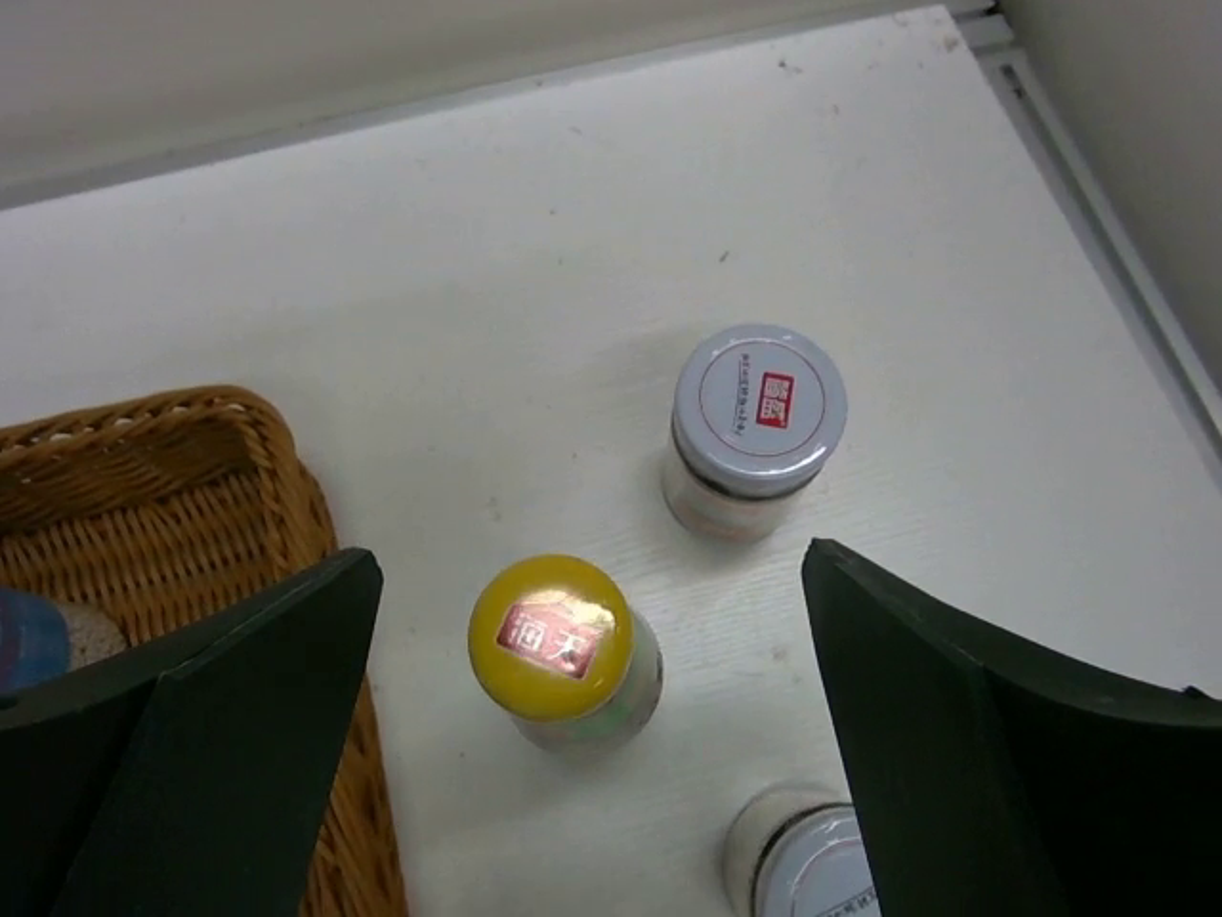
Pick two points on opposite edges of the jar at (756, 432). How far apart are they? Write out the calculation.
Actual span ≈ 5.7 cm
Edges: (672, 416), (833, 448)
Apparent span = sqrt((833 - 672)^2 + (448 - 416)^2) = 164 px
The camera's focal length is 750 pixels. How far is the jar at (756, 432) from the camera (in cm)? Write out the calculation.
Distance from the camera = focal length * actual span / apparent span = 750 * 5.7 / 164 = 26.1 cm
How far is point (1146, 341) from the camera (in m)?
0.393
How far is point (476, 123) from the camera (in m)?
0.433
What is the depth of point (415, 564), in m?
0.346
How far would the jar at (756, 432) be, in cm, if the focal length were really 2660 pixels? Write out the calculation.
Distance from the camera = focal length * actual span / apparent span = 2660 * 5.7 / 164 = 92.5 cm
